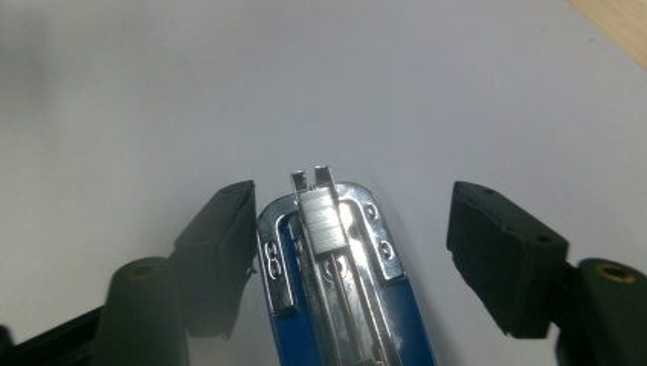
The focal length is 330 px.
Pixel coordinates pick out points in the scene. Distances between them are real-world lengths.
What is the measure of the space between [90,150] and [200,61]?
8.3cm

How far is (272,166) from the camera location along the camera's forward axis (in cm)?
17.0

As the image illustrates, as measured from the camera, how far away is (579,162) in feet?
0.54

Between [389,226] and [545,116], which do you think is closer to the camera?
[389,226]

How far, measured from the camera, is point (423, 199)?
158 millimetres

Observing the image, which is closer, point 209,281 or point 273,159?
point 209,281

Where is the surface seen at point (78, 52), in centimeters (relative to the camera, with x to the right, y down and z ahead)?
(-16.2, -8.7, 21.9)

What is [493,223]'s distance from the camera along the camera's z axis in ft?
0.25

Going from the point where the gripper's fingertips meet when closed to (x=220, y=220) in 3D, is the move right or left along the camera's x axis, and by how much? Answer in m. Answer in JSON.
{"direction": "left", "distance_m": 0.034}

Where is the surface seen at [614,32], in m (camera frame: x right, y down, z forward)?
(0.207, -0.107, 0.234)

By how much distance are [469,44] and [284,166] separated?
0.14m

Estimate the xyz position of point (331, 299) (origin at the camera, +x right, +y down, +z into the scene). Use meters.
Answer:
(0.003, 0.039, 0.110)

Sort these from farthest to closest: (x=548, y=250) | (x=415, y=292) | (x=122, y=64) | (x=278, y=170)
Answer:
1. (x=122, y=64)
2. (x=278, y=170)
3. (x=415, y=292)
4. (x=548, y=250)

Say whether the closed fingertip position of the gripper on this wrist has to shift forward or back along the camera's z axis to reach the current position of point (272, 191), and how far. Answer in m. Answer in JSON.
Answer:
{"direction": "forward", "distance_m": 0.051}

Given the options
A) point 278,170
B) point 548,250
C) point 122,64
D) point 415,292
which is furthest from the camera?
point 122,64

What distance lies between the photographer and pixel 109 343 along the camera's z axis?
4.9 cm

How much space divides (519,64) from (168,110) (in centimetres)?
20.9

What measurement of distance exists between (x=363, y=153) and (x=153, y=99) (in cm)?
12.9

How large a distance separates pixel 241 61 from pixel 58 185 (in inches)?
4.80

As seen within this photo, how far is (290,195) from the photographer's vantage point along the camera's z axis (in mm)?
143

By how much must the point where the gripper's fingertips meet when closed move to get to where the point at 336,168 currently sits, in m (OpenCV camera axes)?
(-0.002, -0.016, 0.056)

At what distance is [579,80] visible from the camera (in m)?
0.19

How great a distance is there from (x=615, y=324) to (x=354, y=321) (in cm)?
6.9

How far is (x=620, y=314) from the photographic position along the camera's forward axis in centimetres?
5.3

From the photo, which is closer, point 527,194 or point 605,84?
point 527,194

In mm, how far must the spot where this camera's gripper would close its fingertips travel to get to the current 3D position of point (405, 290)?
43

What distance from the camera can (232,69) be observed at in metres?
0.20
